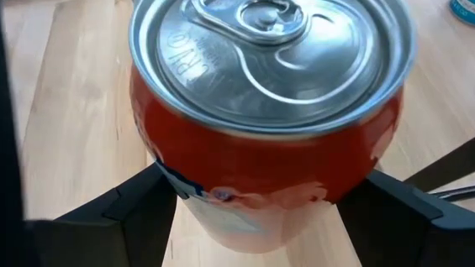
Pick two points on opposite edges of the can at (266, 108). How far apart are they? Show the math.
Physical size ~ 5.7 cm
Endpoints: (133, 108), (400, 108)
Size in pixels = 400 - 133 = 267 px
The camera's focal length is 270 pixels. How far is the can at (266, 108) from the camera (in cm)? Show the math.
Distance from the camera = focal length * physical size / size in pixels = 270 * 5.7 / 267 = 5.8 cm
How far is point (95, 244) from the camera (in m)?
0.05
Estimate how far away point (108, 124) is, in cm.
28.9
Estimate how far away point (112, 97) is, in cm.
30.6
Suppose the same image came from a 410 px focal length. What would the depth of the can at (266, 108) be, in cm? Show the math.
Distance from the camera = focal length * physical size / size in pixels = 410 * 5.7 / 267 = 8.8 cm
